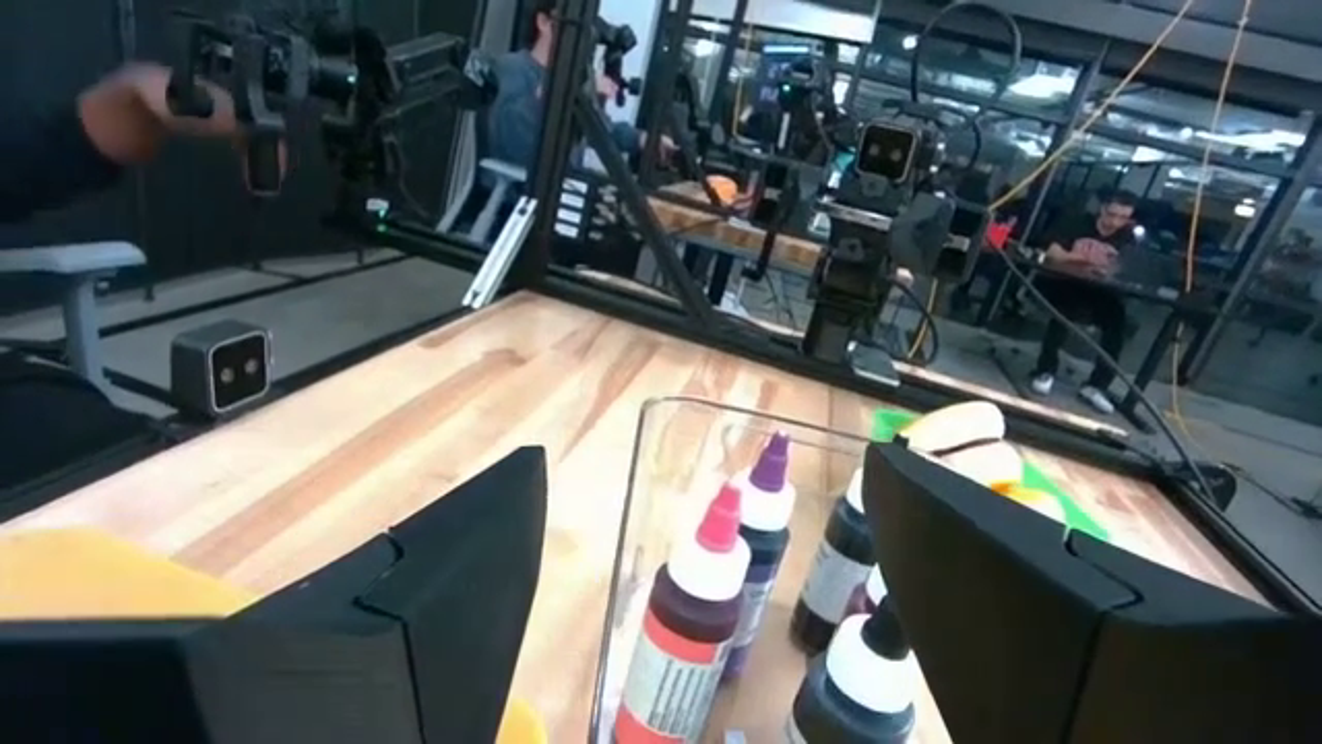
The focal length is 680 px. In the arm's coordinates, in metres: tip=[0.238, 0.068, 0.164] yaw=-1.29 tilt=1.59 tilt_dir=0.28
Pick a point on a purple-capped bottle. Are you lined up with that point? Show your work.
Purple-capped bottle: pixel (765, 486)
Where the gripper would land, going straight down: below the image
Gap right in the image ≈ 0.051 m
Gap up in the image ≈ 0.153 m
Image right, in the arm's axes = (cos(yaw), sin(yaw)) = (cos(-1.29), sin(-1.29)) = (0.277, -0.961)
Image up, in the arm's axes = (-sin(yaw), cos(yaw)) = (0.961, 0.277)
Move = gap right * image right + gap up * image up = 0.051 * (0.277, -0.961) + 0.153 * (0.961, 0.277) = (0.161, -0.007) m
Target = tip + move = (0.238, 0.068) + (0.161, -0.007) = (0.399, 0.061) m
Distance to move = sqrt(0.161^2 + (-0.007)^2) = 0.161 m
Lined up (within 0.02 m)? 0.161 >= 0.02, so no
